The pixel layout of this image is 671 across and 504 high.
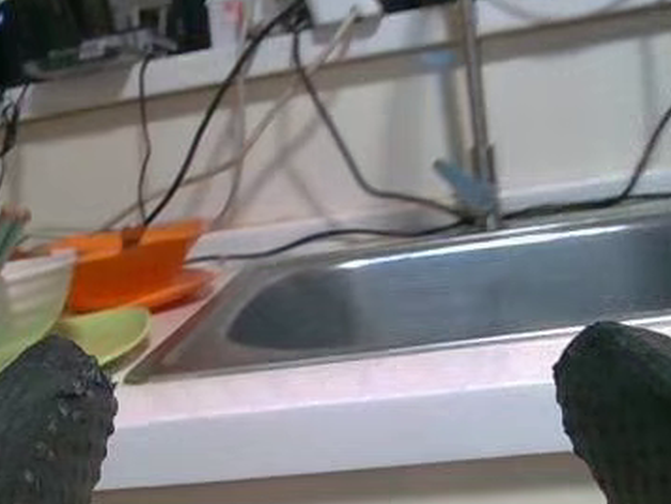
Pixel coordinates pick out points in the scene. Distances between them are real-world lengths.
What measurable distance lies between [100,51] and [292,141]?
23.6 cm

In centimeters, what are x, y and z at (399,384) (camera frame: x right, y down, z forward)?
(3.2, 6.7, 38.1)

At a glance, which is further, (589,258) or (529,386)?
(589,258)

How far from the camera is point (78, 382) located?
0.290 ft

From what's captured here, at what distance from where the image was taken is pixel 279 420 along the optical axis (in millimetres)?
374

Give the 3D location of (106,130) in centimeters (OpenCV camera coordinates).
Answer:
(-27.6, -14.4, 91.1)

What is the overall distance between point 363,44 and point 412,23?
0.182 feet

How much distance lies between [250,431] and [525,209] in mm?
586

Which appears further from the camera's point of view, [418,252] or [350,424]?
[418,252]

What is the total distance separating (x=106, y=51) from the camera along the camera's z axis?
0.838 meters

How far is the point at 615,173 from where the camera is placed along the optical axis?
2.909 feet

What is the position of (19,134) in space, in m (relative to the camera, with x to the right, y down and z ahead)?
(-0.389, -0.144, 0.923)

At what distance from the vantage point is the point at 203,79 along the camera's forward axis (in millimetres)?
873

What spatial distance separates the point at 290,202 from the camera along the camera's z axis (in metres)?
0.923

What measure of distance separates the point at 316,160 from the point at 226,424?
1.865 feet

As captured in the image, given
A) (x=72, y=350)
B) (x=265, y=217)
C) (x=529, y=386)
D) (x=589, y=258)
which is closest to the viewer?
(x=72, y=350)

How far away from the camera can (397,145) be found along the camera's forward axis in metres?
0.900

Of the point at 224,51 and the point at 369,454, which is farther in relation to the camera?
the point at 224,51

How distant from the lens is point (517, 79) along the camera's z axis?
87.1cm

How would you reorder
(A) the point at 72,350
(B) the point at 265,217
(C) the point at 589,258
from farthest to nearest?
(B) the point at 265,217
(C) the point at 589,258
(A) the point at 72,350

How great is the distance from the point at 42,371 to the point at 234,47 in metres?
0.817

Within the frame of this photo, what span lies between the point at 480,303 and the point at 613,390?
72.7 centimetres

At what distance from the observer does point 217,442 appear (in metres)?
0.379
